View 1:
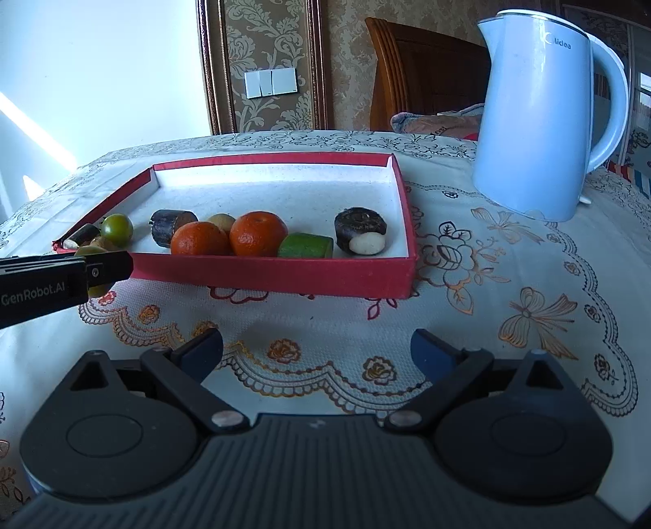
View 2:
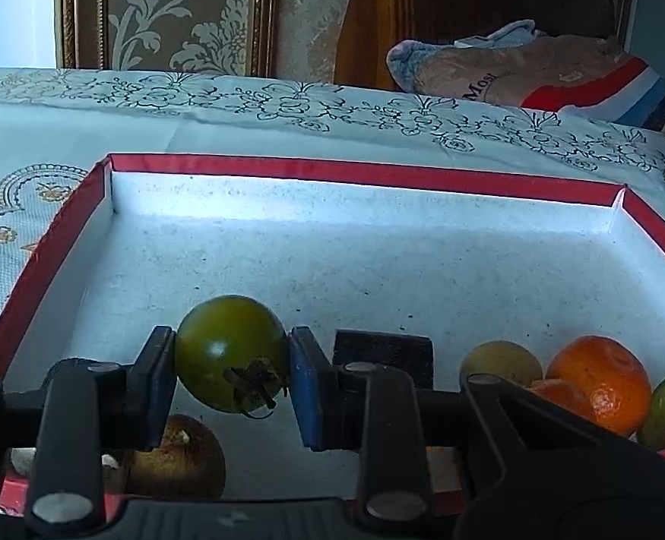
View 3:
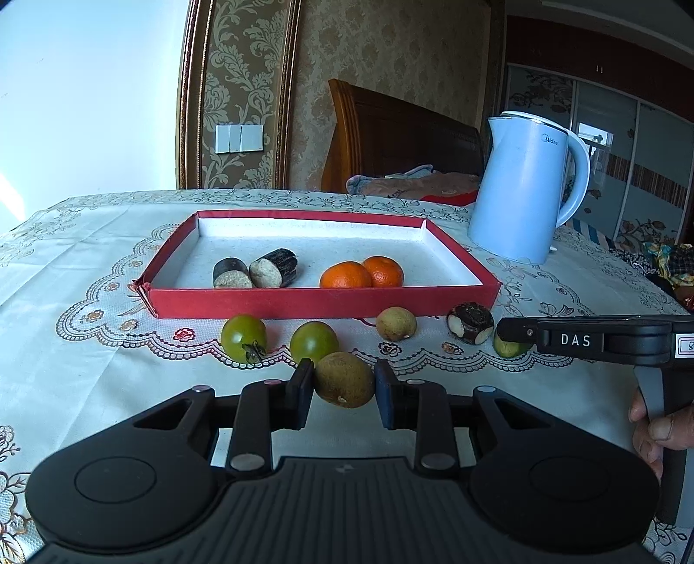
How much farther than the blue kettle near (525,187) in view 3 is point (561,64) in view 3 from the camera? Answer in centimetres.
180.8 cm.
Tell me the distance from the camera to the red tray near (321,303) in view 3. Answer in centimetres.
25.0 cm.
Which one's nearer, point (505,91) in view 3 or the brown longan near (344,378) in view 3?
The brown longan near (344,378) in view 3.
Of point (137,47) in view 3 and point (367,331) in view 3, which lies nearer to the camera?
Point (367,331) in view 3.
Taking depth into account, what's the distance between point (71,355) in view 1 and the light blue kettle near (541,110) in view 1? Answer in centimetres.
45.7 cm.
